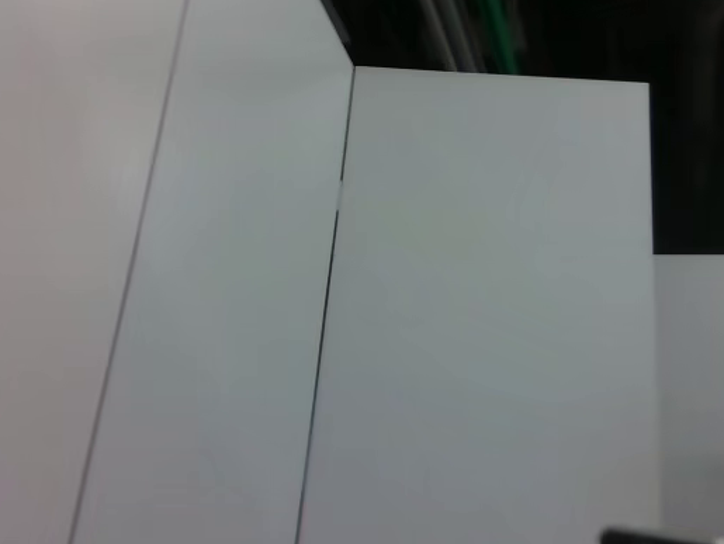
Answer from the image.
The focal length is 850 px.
The camera is separated from the spot at pixel (72, 498) by 0.56 m.
The distance between the lens and the spot at pixel (294, 183) is 0.95 m.
From where the picture was taken, the spot at pixel (702, 392) is about 1.39 m away.
Along the depth axis, the spot at pixel (674, 186) lies beyond the spot at pixel (346, 62) by 3.12 m.
